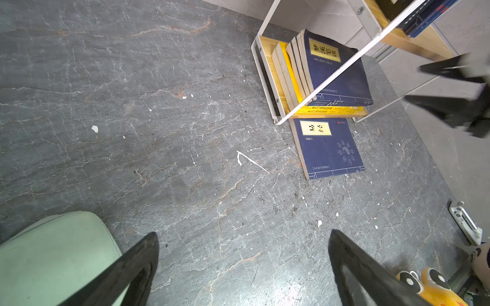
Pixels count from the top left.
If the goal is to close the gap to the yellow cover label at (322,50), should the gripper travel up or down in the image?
Up.
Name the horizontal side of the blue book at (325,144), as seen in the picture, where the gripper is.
Left.
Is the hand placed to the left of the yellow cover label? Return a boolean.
True
